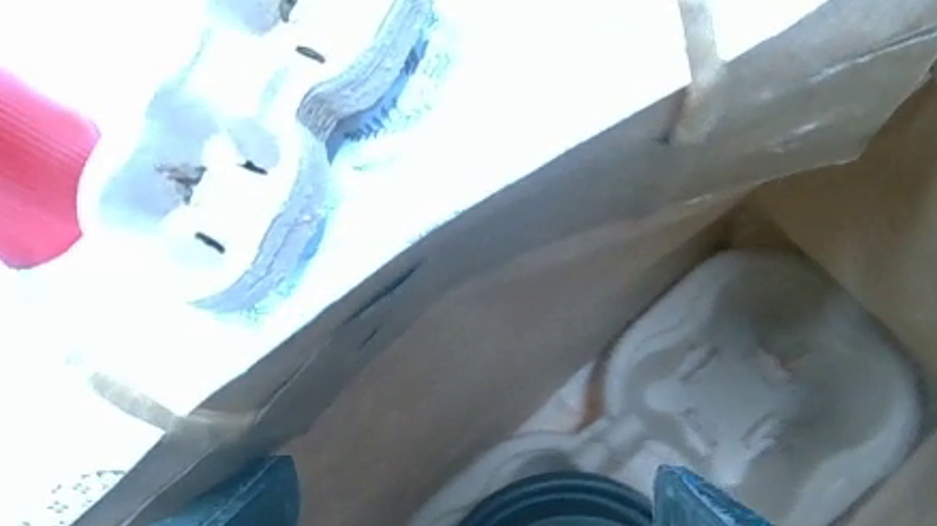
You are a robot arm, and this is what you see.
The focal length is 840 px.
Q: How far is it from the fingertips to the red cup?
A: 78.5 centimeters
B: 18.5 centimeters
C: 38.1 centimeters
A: C
